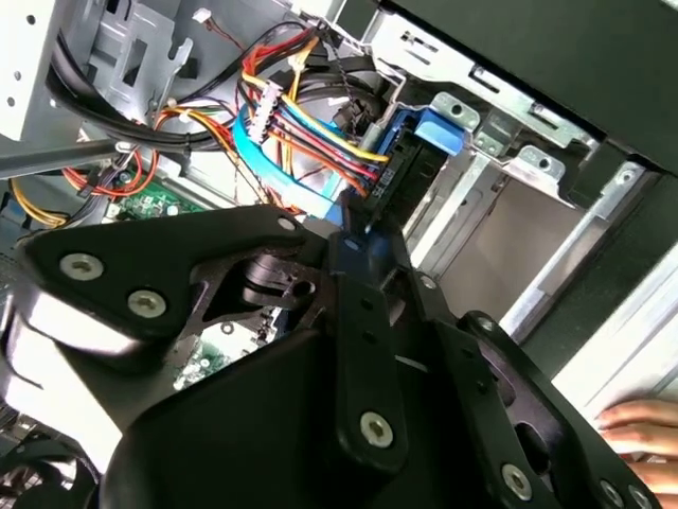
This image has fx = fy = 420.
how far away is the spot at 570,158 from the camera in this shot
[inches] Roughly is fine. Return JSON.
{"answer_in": 6}

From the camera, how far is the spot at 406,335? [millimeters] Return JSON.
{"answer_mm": 113}

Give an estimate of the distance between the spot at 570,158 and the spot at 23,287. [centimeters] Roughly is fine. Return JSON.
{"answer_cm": 15}

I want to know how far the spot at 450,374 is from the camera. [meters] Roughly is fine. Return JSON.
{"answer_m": 0.09}

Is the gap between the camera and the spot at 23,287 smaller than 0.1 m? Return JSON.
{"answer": true}

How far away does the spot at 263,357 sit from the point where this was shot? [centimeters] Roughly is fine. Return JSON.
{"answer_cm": 8}

